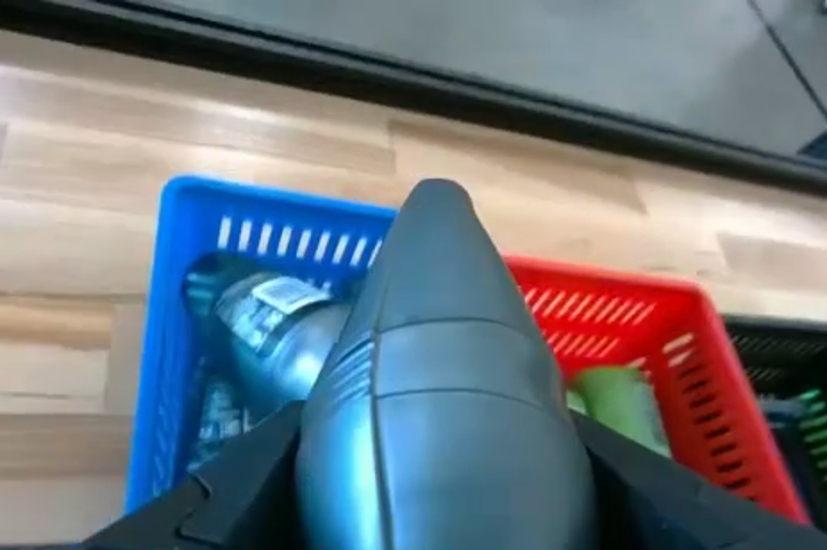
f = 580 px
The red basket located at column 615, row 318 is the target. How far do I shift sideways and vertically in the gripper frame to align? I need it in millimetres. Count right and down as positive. (102, 33)
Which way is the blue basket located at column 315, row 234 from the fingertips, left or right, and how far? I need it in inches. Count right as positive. -1.3
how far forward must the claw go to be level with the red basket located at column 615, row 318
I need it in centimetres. 15.8
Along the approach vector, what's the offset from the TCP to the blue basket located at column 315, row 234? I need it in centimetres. 11.7
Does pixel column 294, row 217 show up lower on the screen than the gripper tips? no
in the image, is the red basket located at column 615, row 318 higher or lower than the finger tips higher
